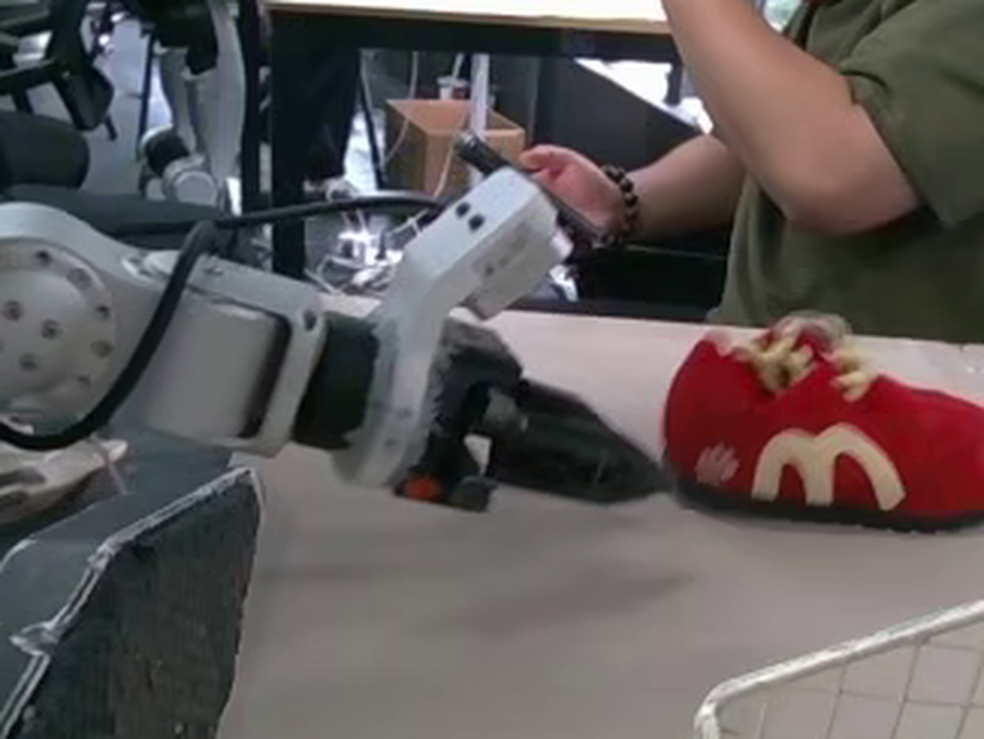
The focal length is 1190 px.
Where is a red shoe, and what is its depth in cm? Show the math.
Pixel: (783, 423)
Endpoints: (831, 520), (853, 346)
Size in the image = √((853 - 831)² + (520 - 346)²) = 175 px
True size ≈ 7.3 cm
Depth = focal length × true size / size in the image = 1190 × 7.3 / 175 = 49.6 cm
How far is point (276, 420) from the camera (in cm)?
40.2
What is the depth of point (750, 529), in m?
0.487
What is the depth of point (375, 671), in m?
0.368
